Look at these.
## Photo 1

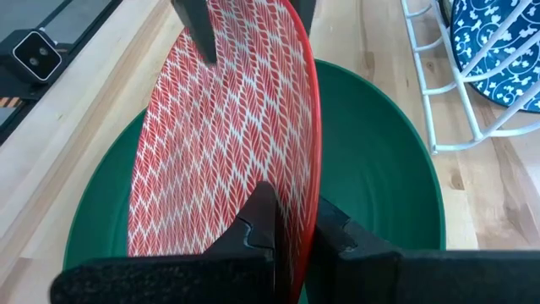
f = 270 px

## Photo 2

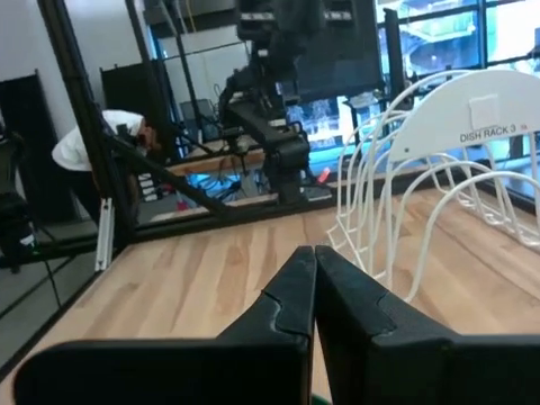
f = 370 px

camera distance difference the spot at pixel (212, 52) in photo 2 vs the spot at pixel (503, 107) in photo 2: 121.5 inches
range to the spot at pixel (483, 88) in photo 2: 11.9 inches
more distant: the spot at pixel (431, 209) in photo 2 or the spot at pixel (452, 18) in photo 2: the spot at pixel (452, 18) in photo 2
